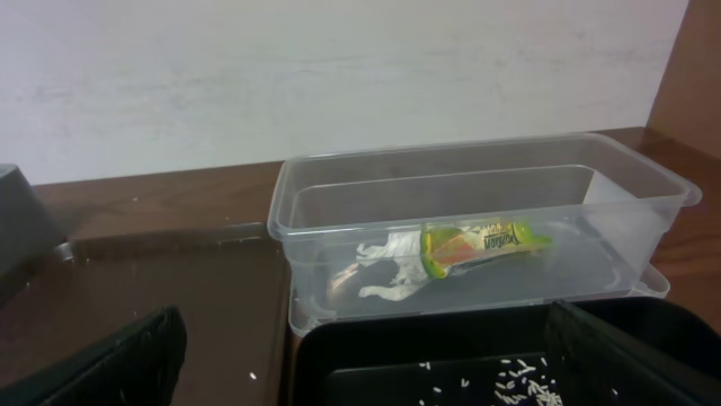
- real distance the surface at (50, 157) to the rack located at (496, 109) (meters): Not in frame
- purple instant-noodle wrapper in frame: 0
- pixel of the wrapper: (484, 244)
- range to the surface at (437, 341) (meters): 0.26
